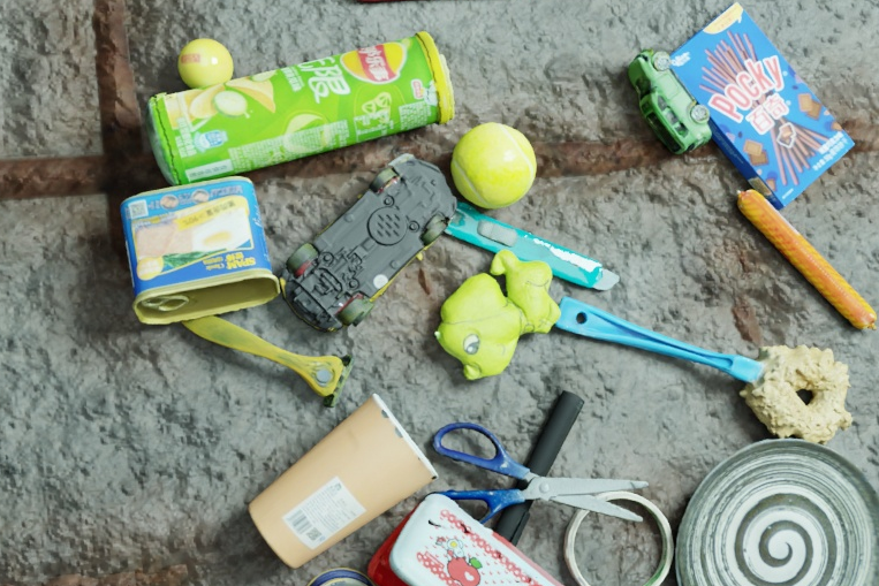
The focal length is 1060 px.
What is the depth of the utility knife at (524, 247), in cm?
83.9
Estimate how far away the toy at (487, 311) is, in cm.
82.0
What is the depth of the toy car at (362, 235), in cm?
80.4
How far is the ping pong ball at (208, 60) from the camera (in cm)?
79.7
